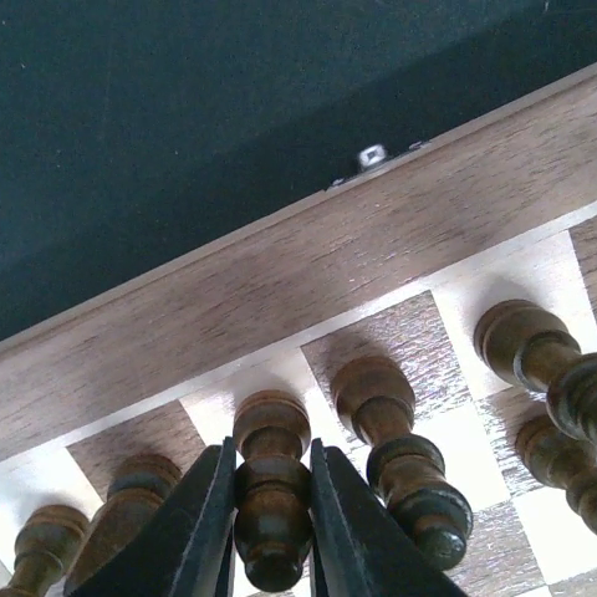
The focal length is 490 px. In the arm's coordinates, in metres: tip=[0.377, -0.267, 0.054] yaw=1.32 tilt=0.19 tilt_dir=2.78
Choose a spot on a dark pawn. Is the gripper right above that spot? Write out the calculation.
Dark pawn: pixel (371, 391)
Where the gripper would land: (275, 469)
Gap right in the image: about 0.020 m
Gap up in the image: about 0.012 m
Image right, in the arm's axes = (cos(yaw), sin(yaw)) = (cos(1.32), sin(1.32)) = (0.248, 0.969)
Image up, in the arm's axes = (-sin(yaw), cos(yaw)) = (-0.969, 0.248)
Move = gap right * image right + gap up * image up = 0.020 * (0.248, 0.969) + 0.012 * (-0.969, 0.248) = (-0.007, 0.022) m
Goal = tip + move = (0.377, -0.267) + (-0.007, 0.022) = (0.370, -0.245) m
Length of the move = sqrt((-0.007)^2 + 0.022^2) = 0.023 m
Lined up (within 0.02 m)? 0.023 >= 0.02, so no
